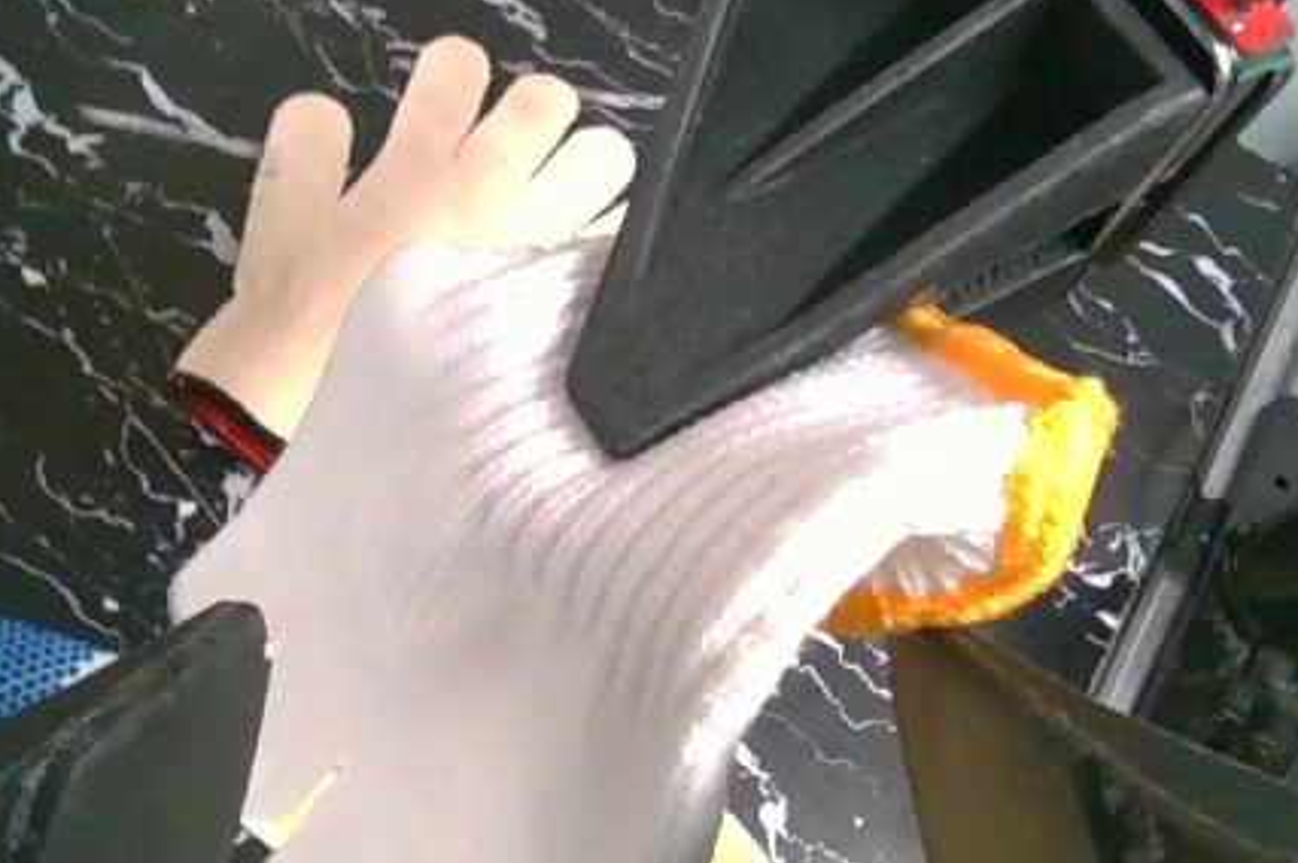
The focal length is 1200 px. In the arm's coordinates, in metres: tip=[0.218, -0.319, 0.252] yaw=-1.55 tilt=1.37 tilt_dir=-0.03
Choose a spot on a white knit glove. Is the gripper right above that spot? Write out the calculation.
White knit glove: pixel (533, 633)
Where the gripper would land: (575, 634)
Error right in the picture ≈ -0.006 m
Error up in the picture ≈ -0.003 m
Picture right, in the arm's axes = (cos(yaw), sin(yaw)) = (cos(-1.55), sin(-1.55)) = (0.021, -1.000)
Picture up, in the arm's axes = (-sin(yaw), cos(yaw)) = (1.000, 0.021)
Move = error right × picture right + error up × picture up = -0.006 × (0.021, -1.000) + (-0.003) × (1.000, 0.021) = (-0.003, 0.006) m
Goal = tip + move = (0.218, -0.319) + (-0.003, 0.006) = (0.215, -0.313) m
Distance to move = √((-0.003)² + 0.006²) = 0.007 m
Lined up (within 0.02 m)? 0.007 < 0.02, so yes
